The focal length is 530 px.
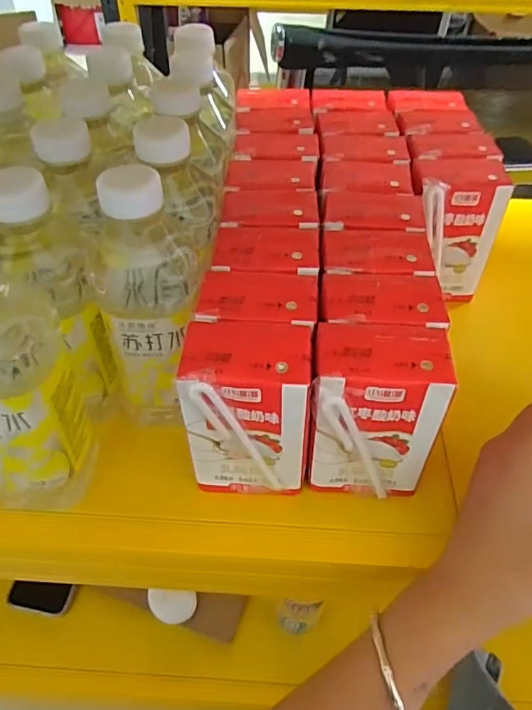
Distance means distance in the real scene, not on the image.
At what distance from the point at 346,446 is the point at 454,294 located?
212 millimetres

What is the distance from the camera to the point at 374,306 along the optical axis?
0.28m

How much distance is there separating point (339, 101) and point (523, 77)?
2101 millimetres

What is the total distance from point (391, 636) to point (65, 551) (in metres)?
0.76

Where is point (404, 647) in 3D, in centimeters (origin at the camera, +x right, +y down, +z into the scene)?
(6.5, 13.8, 25.0)

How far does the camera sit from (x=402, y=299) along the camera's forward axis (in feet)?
0.94

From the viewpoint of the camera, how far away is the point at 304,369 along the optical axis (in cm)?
25.4

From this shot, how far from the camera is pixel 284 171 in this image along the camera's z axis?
38.2cm

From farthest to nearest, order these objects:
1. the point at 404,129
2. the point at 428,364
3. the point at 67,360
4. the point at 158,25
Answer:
1. the point at 158,25
2. the point at 404,129
3. the point at 67,360
4. the point at 428,364

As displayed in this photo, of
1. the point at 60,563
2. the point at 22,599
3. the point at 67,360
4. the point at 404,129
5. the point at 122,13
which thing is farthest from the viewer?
the point at 122,13

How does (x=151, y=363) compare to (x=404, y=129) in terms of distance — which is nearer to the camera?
(x=151, y=363)

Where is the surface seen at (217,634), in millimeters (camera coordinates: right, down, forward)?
(-55, 319, 604)

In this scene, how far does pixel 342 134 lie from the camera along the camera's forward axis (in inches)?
16.63

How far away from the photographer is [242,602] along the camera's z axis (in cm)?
63.1

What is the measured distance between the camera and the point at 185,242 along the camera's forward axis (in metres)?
0.30

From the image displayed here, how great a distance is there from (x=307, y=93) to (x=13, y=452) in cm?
38.6

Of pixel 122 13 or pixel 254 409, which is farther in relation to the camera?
pixel 122 13

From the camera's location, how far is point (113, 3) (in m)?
1.22

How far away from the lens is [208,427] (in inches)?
10.92

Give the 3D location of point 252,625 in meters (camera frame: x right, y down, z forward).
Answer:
(-0.016, 0.313, 0.614)

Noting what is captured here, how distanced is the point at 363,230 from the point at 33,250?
0.19 m

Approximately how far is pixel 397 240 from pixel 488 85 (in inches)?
88.28
